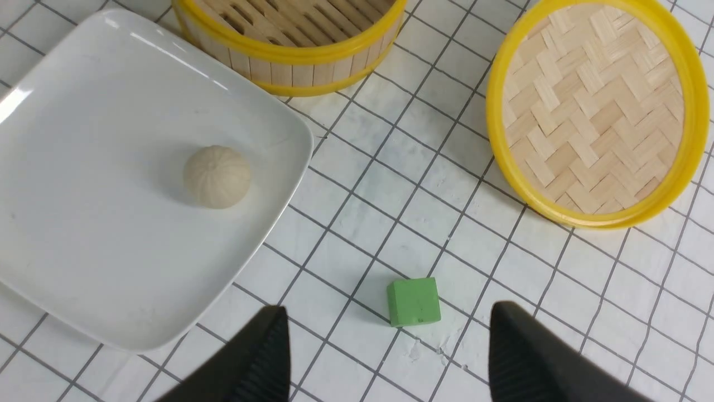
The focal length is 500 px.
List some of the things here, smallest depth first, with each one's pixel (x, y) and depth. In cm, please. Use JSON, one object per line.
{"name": "green cube", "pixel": [411, 302], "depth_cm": 39.2}
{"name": "white plate", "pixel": [100, 230], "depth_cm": 40.8}
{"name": "bamboo steamer basket", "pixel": [285, 47], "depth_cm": 41.6}
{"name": "woven bamboo steamer lid", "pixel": [597, 113], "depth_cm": 48.3}

